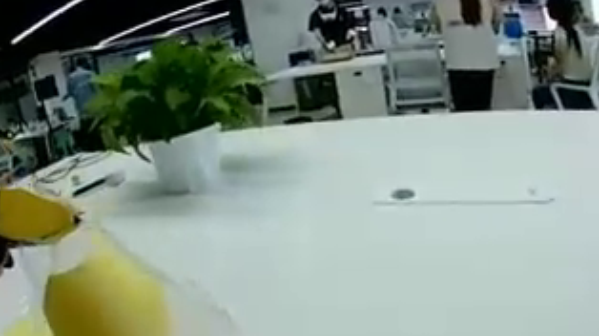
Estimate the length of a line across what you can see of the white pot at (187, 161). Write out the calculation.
Actual span ≈ 13.4 cm
Edge pixels: (157, 173), (217, 155)
Apparent span = sqrt((217 - 157)^2 + (173 - 155)^2) = 63 px
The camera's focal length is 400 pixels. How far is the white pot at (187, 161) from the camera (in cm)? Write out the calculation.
Distance = focal length * actual span / apparent span = 400 * 13.4 / 63 = 85.1 cm
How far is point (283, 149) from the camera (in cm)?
105.6
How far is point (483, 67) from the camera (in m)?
2.31
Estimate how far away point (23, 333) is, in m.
0.39
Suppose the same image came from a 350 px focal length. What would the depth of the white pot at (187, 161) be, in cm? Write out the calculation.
Distance = focal length * actual span / apparent span = 350 * 13.4 / 63 = 74.4 cm
